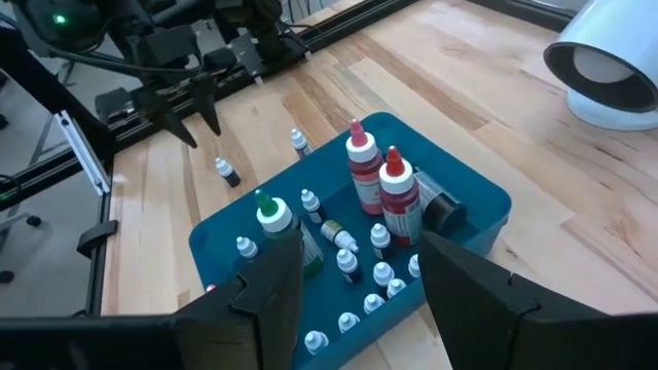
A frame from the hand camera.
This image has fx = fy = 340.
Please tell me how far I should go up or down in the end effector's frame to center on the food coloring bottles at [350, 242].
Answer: Down 112 millimetres
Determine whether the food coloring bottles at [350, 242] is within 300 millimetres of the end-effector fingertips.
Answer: Yes
